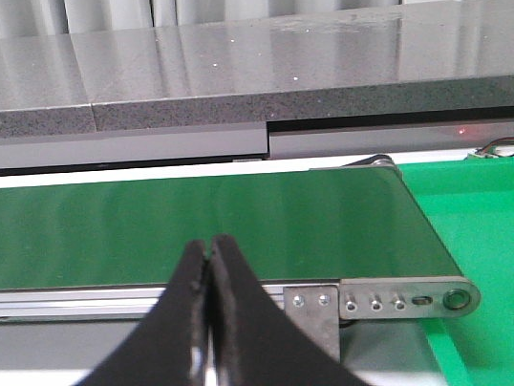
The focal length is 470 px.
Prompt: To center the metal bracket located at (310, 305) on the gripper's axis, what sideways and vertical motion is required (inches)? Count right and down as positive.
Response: (2.5, 5.0)

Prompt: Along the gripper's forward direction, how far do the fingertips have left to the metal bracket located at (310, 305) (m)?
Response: 0.146

